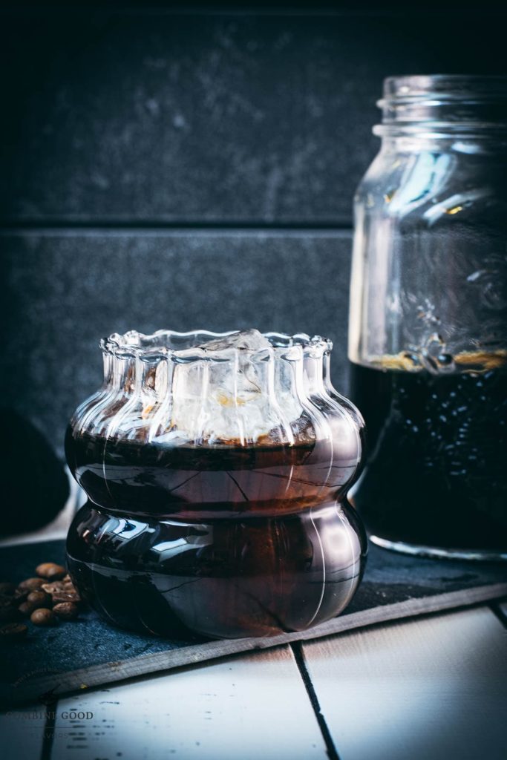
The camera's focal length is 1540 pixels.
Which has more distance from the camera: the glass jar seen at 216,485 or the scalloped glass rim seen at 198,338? The scalloped glass rim.
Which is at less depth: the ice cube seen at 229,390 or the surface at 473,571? The ice cube seen at 229,390.
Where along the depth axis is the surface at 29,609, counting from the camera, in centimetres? 46.9 centimetres.
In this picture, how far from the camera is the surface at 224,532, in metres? 0.438 metres.
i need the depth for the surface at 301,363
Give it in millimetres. 458 millimetres.
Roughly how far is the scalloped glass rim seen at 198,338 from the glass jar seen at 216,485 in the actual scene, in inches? 3.6 inches.
